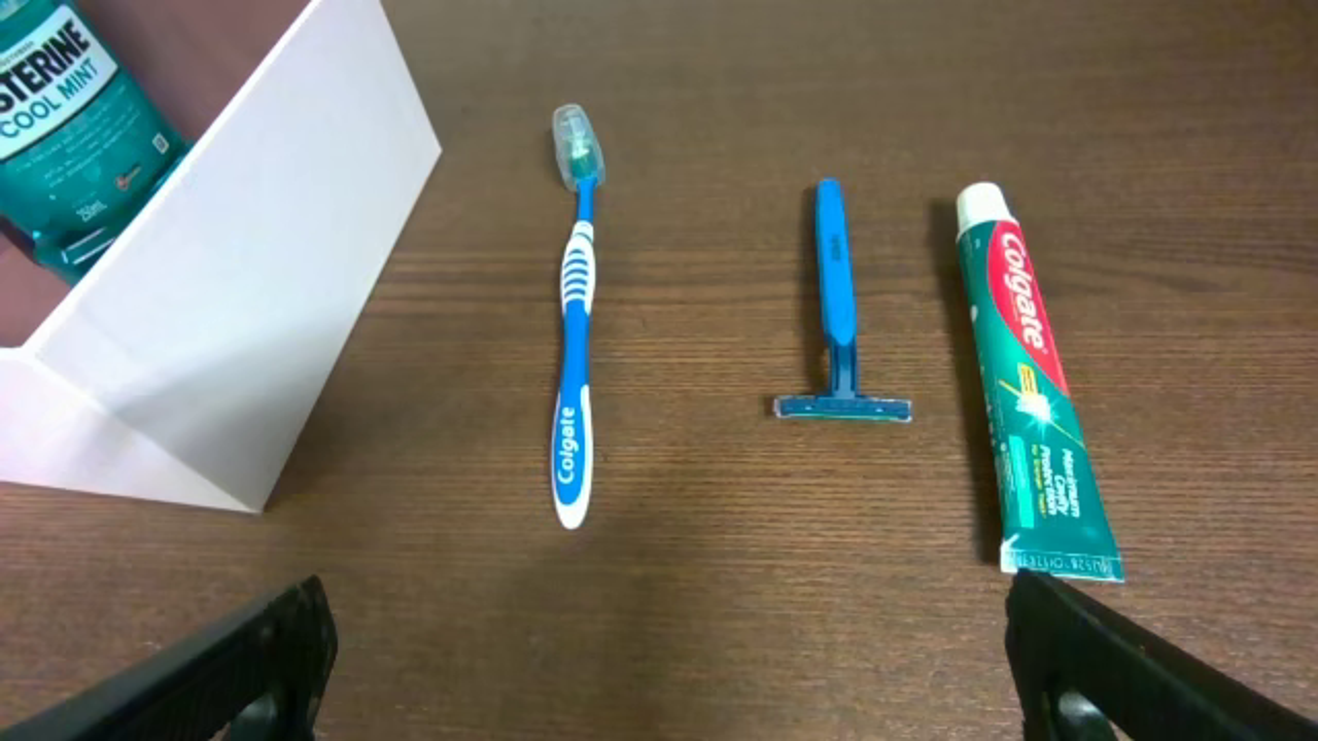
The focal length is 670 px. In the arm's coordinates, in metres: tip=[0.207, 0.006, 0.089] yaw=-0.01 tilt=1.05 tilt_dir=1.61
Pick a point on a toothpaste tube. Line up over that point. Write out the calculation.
Toothpaste tube: pixel (1059, 542)
Spot straight below the gripper: (685, 719)
Gap right in the picture ~ 0.107 m
Gap up in the picture ~ 0.042 m
Picture right, in the arm's axes = (cos(yaw), sin(yaw)) = (cos(-0.01), sin(-0.01)) = (1.000, -0.010)
Picture up, in the arm's axes = (-sin(yaw), cos(yaw)) = (0.010, 1.000)
Move = gap right * picture right + gap up * picture up = 0.107 * (1.000, -0.010) + 0.042 * (0.010, 1.000) = (0.107, 0.041) m
New position = tip + move = (0.207, 0.006) + (0.107, 0.041) = (0.314, 0.047) m
Length of the move = sqrt(0.107**2 + 0.041**2) = 0.115 m
Lined up to begin with (within 0.02 m)? 0.115 >= 0.02, so no
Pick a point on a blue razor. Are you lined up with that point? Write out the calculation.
Blue razor: pixel (839, 404)
Spot straight below the gripper: (685, 719)
Gap right in the picture ~ 0.053 m
Gap up in the picture ~ 0.091 m
Picture right, in the arm's axes = (cos(yaw), sin(yaw)) = (cos(-0.01), sin(-0.01)) = (1.000, -0.010)
Picture up, in the arm's axes = (-sin(yaw), cos(yaw)) = (0.010, 1.000)
Move = gap right * picture right + gap up * picture up = 0.053 * (1.000, -0.010) + 0.091 * (0.010, 1.000) = (0.054, 0.090) m
New position = tip + move = (0.207, 0.006) + (0.054, 0.090) = (0.261, 0.096) m
Length of the move = sqrt(0.054**2 + 0.090**2) = 0.105 m
Lined up (within 0.02 m)? 0.105 >= 0.02, so no
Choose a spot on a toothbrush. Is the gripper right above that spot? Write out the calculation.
Toothbrush: pixel (579, 153)
Spot straight below the gripper: (685, 719)
Gap right in the picture ~ -0.039 m
Gap up in the picture ~ 0.216 m
Picture right, in the arm's axes = (cos(yaw), sin(yaw)) = (cos(-0.01), sin(-0.01)) = (1.000, -0.010)
Picture up, in the arm's axes = (-sin(yaw), cos(yaw)) = (0.010, 1.000)
Move = gap right * picture right + gap up * picture up = -0.039 * (1.000, -0.010) + 0.216 * (0.010, 1.000) = (-0.037, 0.216) m
New position = tip + move = (0.207, 0.006) + (-0.037, 0.216) = (0.170, 0.222) m
Length of the move = sqrt((-0.037)**2 + 0.216**2) = 0.219 m
Lined up (within 0.02 m)? 0.219 >= 0.02, so no
